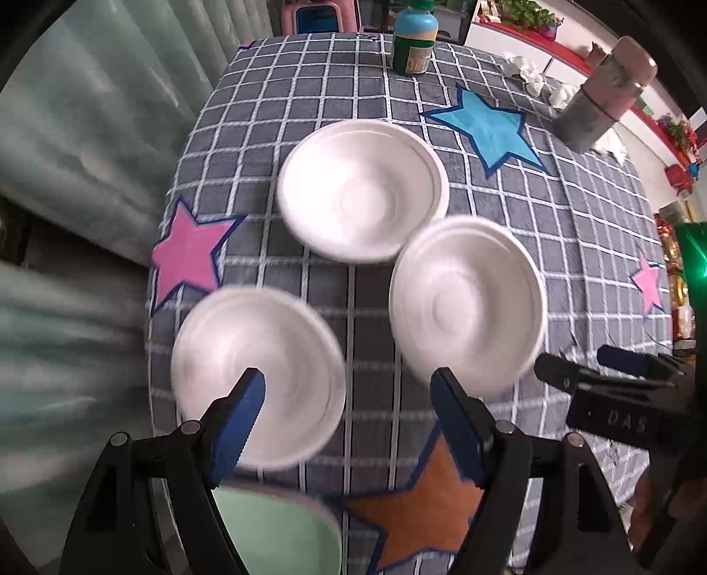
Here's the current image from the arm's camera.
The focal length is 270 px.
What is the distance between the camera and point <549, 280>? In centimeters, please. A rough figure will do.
About 23 centimeters
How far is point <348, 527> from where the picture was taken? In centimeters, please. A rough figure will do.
About 19 centimeters
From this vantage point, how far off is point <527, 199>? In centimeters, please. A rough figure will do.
About 24 centimeters
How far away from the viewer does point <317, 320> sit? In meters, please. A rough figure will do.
About 0.18 meters
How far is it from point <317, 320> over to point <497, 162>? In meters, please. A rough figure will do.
About 0.26 meters
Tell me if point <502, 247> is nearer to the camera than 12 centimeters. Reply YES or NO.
NO
